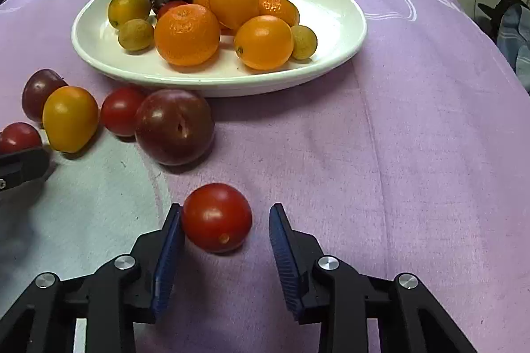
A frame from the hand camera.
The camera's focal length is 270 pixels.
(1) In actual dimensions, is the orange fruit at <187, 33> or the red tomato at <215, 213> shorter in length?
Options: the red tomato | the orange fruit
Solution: the red tomato
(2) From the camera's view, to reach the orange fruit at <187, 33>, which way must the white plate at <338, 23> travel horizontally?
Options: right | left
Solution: left
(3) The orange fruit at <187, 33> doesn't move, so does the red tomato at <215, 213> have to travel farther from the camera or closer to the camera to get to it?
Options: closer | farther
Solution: farther
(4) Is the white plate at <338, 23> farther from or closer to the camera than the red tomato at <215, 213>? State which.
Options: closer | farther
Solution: farther
